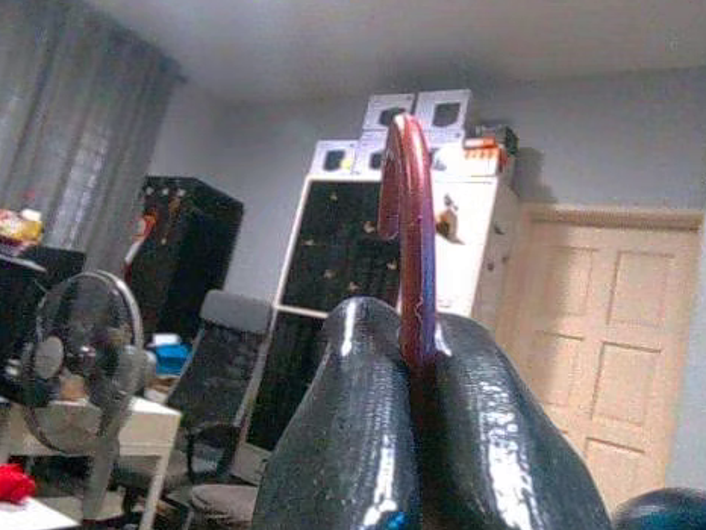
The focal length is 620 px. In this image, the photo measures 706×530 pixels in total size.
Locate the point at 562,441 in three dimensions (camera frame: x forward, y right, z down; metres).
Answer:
(0.065, 0.022, 0.019)

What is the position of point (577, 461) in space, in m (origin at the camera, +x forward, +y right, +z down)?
(0.064, 0.024, 0.021)

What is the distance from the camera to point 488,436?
0.063 m

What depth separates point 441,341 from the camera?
80 millimetres

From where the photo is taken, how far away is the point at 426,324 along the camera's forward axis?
8.0 cm

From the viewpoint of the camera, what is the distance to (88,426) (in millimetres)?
1383

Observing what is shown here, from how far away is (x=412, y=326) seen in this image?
80 mm

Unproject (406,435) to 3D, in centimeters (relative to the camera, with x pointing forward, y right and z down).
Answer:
(6.4, 0.6, 1.8)

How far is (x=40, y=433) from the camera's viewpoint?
1.332 meters

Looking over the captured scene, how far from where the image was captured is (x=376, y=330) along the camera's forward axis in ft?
0.265

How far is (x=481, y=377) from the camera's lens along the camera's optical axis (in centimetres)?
7.1

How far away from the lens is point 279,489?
6.2 cm
